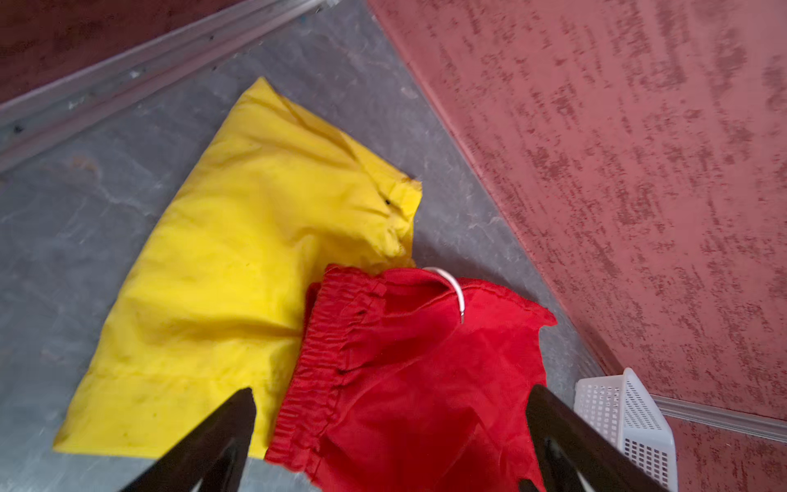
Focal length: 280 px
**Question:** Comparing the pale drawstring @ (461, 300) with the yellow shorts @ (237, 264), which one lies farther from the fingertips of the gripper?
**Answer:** the pale drawstring

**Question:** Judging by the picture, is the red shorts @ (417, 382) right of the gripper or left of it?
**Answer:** right

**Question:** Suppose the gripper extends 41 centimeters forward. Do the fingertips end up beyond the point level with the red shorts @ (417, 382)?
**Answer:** yes

